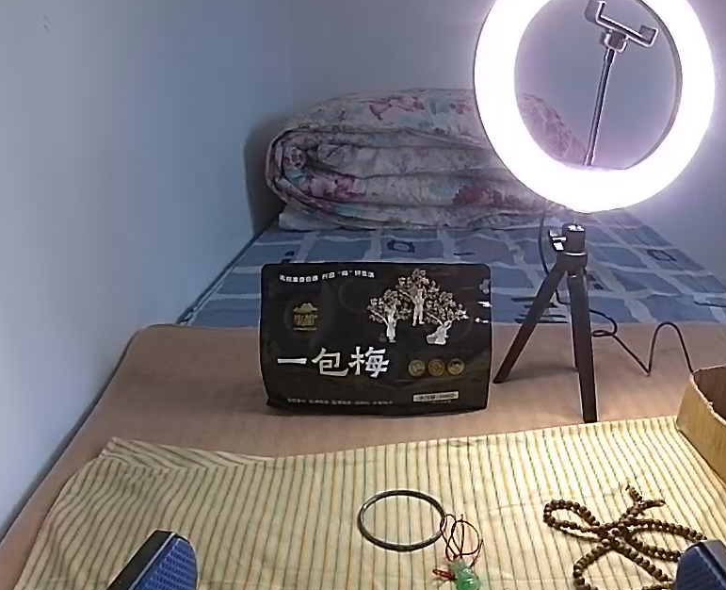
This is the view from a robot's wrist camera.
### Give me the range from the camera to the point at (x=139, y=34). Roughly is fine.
727 millimetres

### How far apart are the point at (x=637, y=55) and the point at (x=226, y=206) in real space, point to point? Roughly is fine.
1389 millimetres

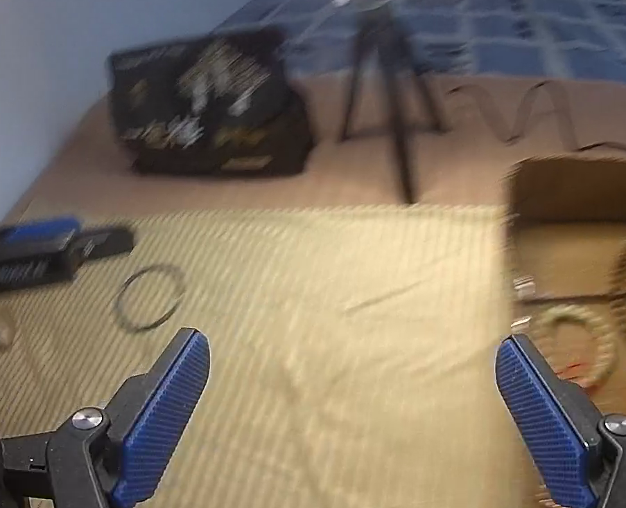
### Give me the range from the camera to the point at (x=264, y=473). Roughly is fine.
244 millimetres

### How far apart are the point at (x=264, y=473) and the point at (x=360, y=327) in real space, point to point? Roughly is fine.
122 millimetres

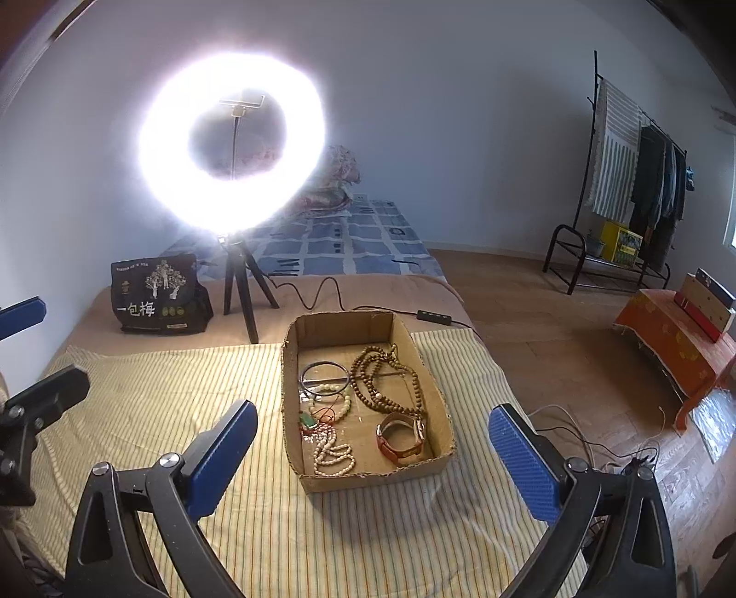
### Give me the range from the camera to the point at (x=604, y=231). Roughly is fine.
1413 millimetres

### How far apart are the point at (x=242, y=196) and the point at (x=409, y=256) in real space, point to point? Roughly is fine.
575 millimetres

